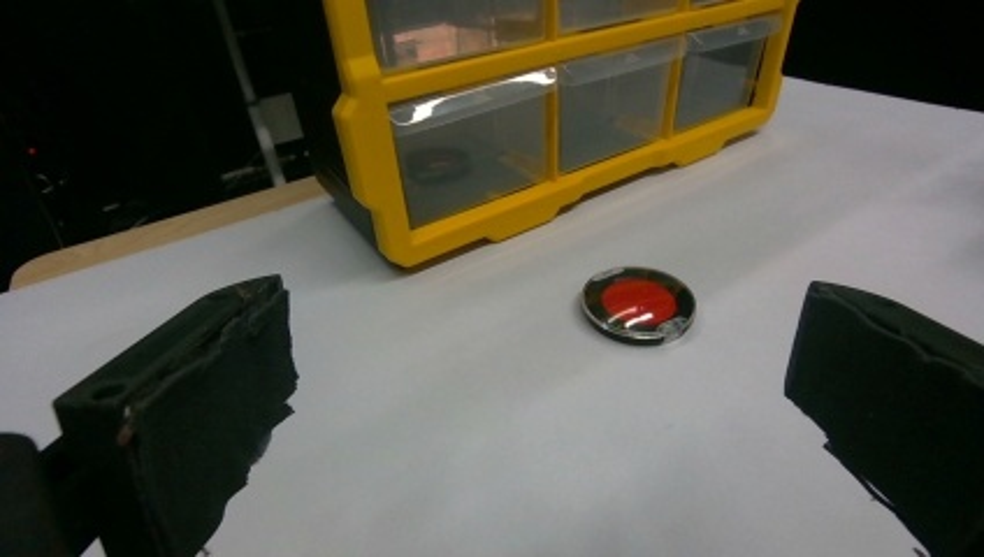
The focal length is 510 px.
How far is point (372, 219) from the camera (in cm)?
30.1
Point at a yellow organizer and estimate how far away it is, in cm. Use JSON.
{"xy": [518, 100], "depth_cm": 30.5}
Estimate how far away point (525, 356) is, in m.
0.26
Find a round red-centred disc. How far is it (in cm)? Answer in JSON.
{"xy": [637, 300], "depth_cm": 28.0}
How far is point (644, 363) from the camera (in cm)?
25.4
